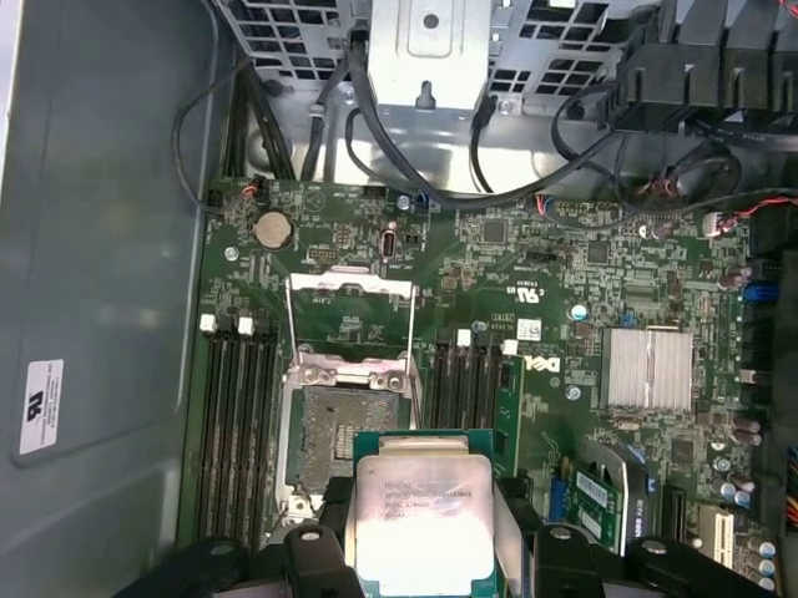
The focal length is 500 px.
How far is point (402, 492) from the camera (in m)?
0.155
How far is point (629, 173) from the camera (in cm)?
28.3
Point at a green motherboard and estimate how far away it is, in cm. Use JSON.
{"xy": [521, 295], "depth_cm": 27.4}
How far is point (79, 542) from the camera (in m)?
0.191
